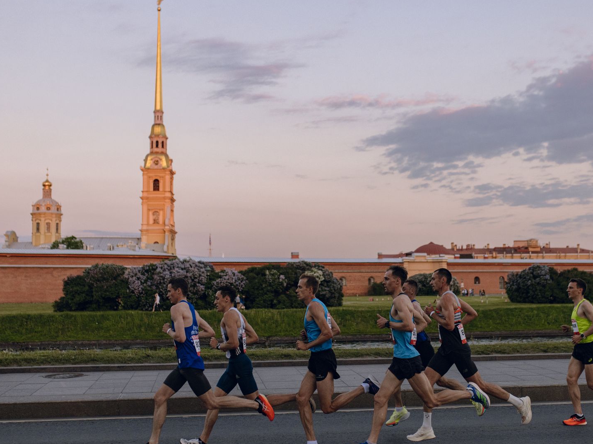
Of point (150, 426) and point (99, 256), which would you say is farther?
point (99, 256)

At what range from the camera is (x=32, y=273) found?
49982 mm

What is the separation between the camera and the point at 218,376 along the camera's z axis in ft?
42.2

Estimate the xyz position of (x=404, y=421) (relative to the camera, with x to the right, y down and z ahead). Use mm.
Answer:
(1542, 2852, 9104)

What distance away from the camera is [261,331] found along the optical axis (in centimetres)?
2939

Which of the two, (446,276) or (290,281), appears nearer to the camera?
(446,276)

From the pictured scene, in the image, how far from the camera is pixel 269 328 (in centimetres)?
2975

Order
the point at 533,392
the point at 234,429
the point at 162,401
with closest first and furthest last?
the point at 162,401, the point at 234,429, the point at 533,392

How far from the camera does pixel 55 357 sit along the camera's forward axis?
15242 mm

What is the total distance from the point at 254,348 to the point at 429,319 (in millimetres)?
12074

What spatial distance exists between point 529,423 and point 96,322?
82.3ft

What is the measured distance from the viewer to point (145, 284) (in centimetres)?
3589

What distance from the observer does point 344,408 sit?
10049 mm

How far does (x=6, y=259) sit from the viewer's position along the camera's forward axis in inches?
1966

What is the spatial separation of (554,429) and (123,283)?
31.2m

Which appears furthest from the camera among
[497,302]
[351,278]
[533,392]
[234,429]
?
[351,278]

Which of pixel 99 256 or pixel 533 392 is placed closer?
pixel 533 392

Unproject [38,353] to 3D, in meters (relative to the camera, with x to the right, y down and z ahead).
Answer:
(-6.44, 3.31, 16.43)

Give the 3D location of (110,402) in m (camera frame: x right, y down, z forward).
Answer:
(-2.82, 2.74, 9.88)

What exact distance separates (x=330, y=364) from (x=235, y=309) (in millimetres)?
1296

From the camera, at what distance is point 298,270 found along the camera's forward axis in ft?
129

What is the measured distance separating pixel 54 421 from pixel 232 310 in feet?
12.6

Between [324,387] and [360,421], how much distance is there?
7.08ft
